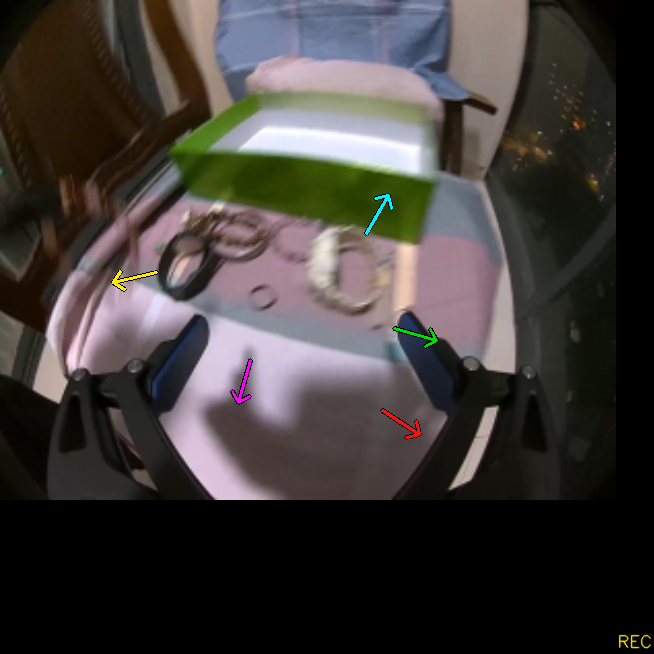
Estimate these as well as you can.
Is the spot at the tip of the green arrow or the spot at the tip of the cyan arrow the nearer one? the spot at the tip of the green arrow
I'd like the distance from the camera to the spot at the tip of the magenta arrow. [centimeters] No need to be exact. ~14 centimetres
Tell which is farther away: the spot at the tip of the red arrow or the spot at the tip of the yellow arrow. the spot at the tip of the yellow arrow
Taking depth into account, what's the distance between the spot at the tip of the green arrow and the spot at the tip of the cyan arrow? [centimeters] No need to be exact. ~12 centimetres
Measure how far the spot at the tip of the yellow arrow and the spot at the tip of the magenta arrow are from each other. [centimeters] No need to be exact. ~20 centimetres
